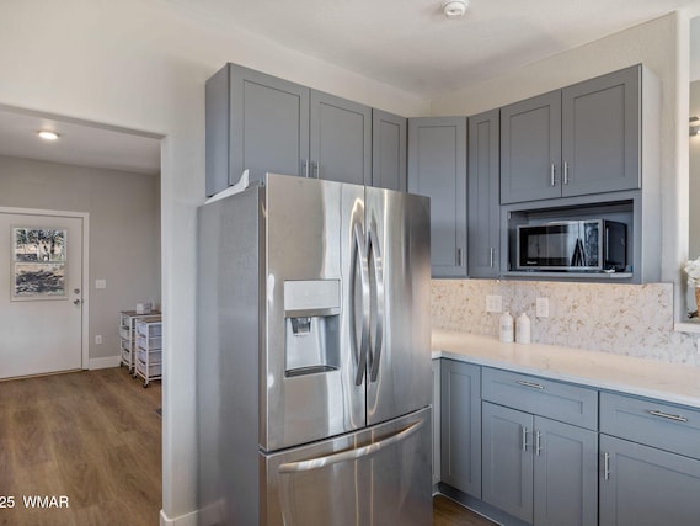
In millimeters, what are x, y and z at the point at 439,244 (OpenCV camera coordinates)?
(596, -122, 2888)

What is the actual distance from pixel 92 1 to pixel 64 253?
466 centimetres

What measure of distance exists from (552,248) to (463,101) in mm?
1532

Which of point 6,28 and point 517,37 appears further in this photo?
point 517,37

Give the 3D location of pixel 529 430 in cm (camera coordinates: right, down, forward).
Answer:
(91, 85, 220)

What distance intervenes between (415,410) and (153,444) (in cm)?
240

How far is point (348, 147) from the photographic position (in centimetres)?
258

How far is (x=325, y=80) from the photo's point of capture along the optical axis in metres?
2.95

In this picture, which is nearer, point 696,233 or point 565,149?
point 565,149

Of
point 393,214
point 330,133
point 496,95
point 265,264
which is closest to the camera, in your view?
point 265,264

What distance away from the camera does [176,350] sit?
2294 mm

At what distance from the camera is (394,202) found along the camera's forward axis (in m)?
2.10

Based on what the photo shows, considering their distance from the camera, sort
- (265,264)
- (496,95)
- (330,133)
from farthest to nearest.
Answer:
(496,95) > (330,133) > (265,264)

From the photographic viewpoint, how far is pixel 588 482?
1970mm

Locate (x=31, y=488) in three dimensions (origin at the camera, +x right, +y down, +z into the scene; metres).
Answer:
(-2.03, 1.44, 2.86)

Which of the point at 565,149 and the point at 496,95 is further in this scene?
the point at 496,95

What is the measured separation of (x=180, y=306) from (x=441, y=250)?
162cm

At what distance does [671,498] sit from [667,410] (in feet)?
1.14

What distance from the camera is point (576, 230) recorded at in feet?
7.42

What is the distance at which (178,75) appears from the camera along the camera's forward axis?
2.31m

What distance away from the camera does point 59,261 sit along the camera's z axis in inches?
228

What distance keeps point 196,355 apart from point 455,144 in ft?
6.67

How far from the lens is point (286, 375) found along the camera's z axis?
1762 millimetres
